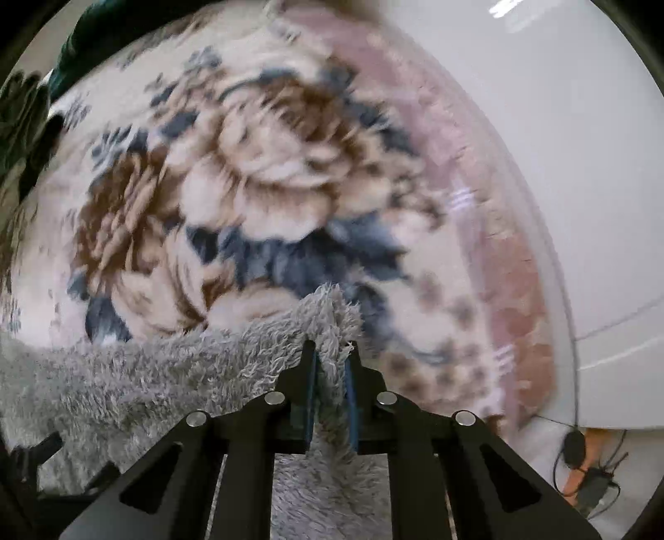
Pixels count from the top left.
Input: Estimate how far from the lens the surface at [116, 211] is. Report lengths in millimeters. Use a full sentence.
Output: In this image, the depth of the surface at [116, 211] is roughly 195 millimeters.
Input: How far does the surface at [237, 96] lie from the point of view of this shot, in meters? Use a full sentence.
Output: The surface at [237, 96] appears at a camera distance of 0.232 meters.
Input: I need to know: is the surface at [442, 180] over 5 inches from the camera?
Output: Yep.
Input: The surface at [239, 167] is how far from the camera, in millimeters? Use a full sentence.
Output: The surface at [239, 167] has a depth from the camera of 218 millimeters.
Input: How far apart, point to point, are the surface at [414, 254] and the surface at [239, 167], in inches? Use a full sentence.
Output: The vector from the surface at [414, 254] to the surface at [239, 167] has a length of 7.3 inches.
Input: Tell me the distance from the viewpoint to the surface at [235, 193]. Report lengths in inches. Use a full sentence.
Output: Along the camera's viewing axis, the surface at [235, 193] is 8.3 inches out.
